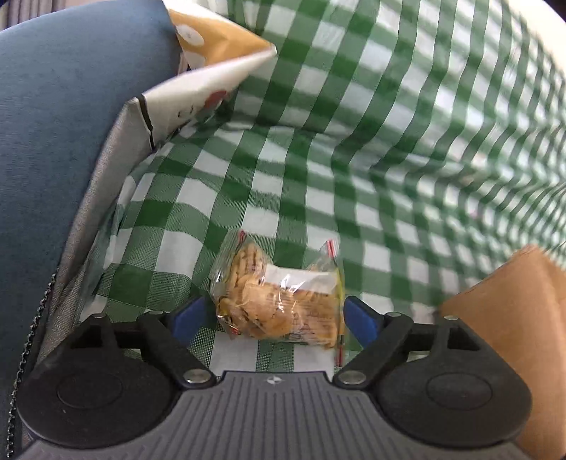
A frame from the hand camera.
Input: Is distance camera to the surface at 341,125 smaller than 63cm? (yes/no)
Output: Yes
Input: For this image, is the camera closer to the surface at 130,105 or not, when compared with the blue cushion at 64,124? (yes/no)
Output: No
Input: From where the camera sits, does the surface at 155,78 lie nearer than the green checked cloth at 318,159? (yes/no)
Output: Yes
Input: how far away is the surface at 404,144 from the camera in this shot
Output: 31.1cm
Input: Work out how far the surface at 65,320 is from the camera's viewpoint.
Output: 11.8cm
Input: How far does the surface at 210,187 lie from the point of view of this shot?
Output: 22.9cm
